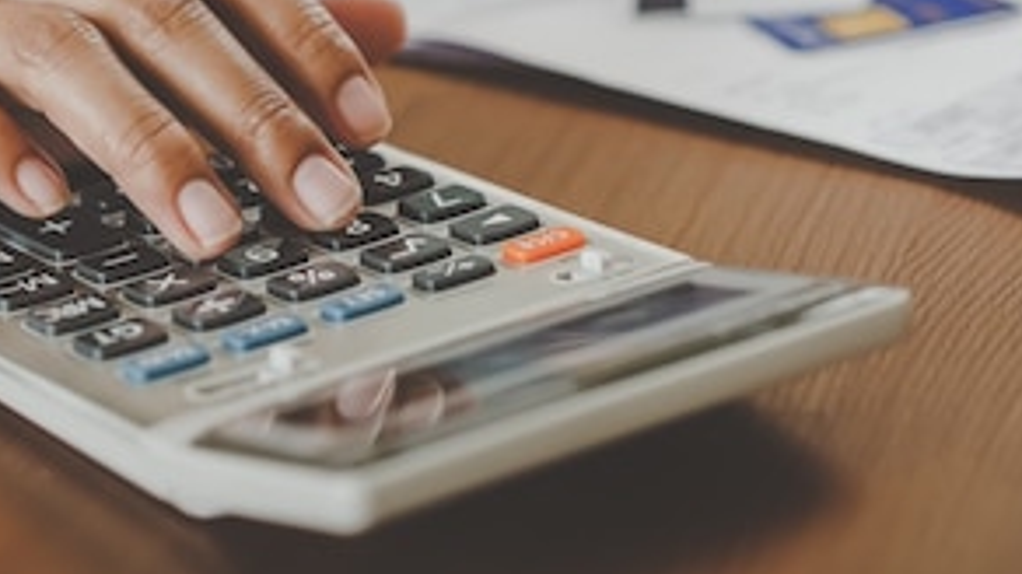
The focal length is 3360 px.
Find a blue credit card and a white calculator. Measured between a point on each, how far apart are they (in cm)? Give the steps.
Blue credit card: pixel (890, 5), depth ≈ 66.2 cm
White calculator: pixel (344, 337), depth ≈ 51.4 cm
Offset across the image ≈ 11.3 cm
Depth offset = 66.2 - 51.4 = 14.8 cm
Distance = √(offset across the image² + depth offset²) = √(11.3² + 14.8²) = 18.6 cm
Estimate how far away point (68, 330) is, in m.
0.525
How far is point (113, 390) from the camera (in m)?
0.505
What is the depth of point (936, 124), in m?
0.604
